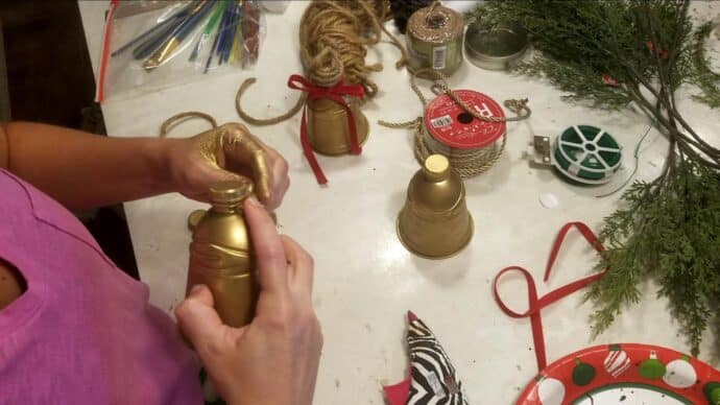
Question: Depth to the red ribbon loop at (550,295), please.
Answer: About 68.6 cm

Question: Tell me whether the gold painted bottle is closer to the camera than the gold bell with red ribbon at (330,120). Reply YES or NO.
Answer: YES

Question: How far is the gold bell at (435,212) from where the picture was taken?
Answer: About 67.9 cm

Question: Compare the depth of the surface at (258,266) and the surface at (365,9); which is closer to the camera?
Answer: The surface at (258,266)

